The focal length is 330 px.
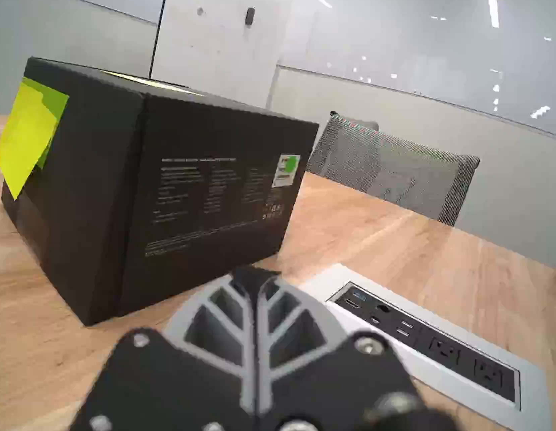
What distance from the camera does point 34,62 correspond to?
25.5 centimetres

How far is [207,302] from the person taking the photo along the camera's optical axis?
0.091 metres

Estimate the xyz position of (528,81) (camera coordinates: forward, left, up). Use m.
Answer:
(1.899, -1.652, 0.846)

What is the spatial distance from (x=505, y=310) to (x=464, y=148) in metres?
2.130

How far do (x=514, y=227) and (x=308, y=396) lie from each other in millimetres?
2559

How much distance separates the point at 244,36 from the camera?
90.98 inches

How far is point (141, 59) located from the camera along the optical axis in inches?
79.99

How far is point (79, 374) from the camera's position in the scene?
16.8cm

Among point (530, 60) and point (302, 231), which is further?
point (530, 60)

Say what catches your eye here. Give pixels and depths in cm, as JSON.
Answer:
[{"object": "box", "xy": [200, 185], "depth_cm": 22.8}]

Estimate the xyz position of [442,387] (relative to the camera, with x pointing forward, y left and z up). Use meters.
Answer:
(0.244, -0.128, -0.134)

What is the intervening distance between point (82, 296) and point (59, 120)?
0.431 feet

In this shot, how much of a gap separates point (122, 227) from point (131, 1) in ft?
7.462

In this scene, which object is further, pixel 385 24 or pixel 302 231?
pixel 385 24

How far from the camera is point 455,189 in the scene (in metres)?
0.831

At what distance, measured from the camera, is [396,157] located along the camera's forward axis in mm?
917

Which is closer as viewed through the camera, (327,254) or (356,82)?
(327,254)

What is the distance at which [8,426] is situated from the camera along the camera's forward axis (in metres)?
0.124
